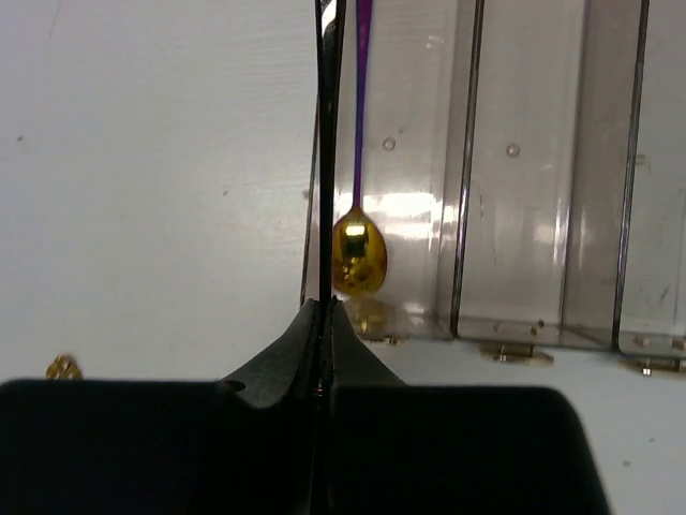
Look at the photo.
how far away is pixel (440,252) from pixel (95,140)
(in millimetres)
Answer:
247 mm
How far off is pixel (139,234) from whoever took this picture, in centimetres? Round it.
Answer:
It's roughly 29 cm from the lens.
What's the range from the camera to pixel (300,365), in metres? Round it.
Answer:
Roughly 0.09 m from the viewpoint.
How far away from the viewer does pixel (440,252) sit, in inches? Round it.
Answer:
11 in.
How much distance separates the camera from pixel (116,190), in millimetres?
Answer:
Looks like 288 mm.
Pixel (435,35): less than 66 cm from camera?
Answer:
Yep
